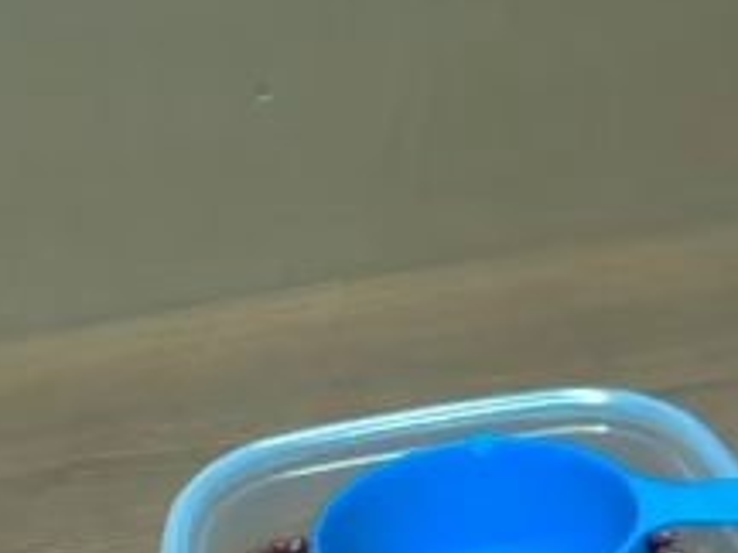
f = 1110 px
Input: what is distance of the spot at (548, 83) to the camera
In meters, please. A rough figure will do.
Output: 0.62 meters
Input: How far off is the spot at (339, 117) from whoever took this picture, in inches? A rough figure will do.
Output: 24 inches
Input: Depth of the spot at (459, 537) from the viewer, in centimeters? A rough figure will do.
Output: 34 centimeters
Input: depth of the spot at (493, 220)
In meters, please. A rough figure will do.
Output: 0.64 meters
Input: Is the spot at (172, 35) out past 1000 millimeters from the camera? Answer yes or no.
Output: No
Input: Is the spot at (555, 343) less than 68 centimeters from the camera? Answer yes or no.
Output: Yes
